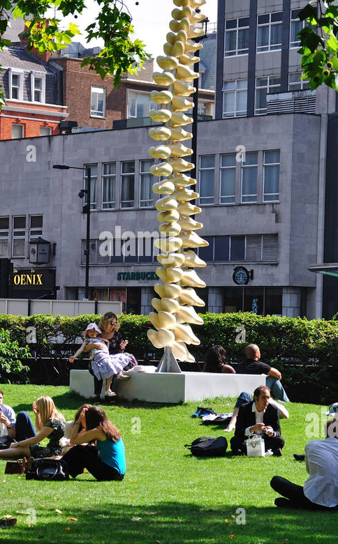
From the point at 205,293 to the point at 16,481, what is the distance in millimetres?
44087

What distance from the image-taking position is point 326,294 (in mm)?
53103

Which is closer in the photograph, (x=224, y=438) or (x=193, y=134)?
(x=224, y=438)

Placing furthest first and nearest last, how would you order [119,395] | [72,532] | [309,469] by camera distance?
[119,395], [309,469], [72,532]

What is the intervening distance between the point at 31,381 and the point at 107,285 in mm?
34275

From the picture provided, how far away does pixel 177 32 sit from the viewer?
22.9 m

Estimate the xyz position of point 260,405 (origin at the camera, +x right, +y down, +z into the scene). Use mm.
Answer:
(1394, 2048, 17177)

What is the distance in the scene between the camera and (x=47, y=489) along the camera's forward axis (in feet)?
44.3

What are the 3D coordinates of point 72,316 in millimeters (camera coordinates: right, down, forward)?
(-2706, 1241, 31258)

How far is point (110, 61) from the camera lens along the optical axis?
16.5 metres

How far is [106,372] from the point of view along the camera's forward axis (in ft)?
72.8

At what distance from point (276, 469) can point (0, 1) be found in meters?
7.50

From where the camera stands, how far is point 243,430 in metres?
17.2

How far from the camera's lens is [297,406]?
75.0 feet

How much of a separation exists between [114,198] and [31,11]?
154 ft

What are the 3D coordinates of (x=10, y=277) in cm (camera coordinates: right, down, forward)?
(-896, 34, 6293)

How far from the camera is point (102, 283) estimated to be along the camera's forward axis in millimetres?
62729

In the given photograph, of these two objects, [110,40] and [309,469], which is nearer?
[309,469]

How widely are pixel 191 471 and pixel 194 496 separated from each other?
2.50 metres

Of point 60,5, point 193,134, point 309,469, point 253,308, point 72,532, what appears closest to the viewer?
point 72,532

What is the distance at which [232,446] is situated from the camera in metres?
17.3

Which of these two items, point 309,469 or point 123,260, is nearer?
point 309,469

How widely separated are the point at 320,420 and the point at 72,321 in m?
9.91
